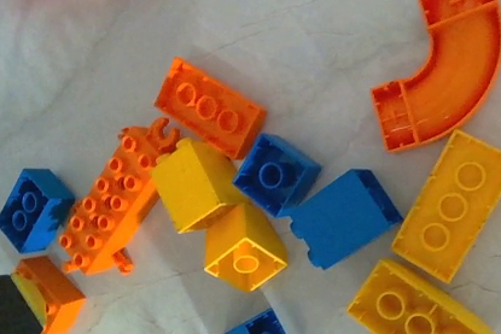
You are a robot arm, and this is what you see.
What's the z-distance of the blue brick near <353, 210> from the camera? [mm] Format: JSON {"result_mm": 214}
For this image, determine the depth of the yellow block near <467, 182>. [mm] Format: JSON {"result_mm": 215}
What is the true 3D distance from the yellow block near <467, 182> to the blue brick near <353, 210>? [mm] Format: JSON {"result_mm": 54}
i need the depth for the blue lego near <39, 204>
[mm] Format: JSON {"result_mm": 306}
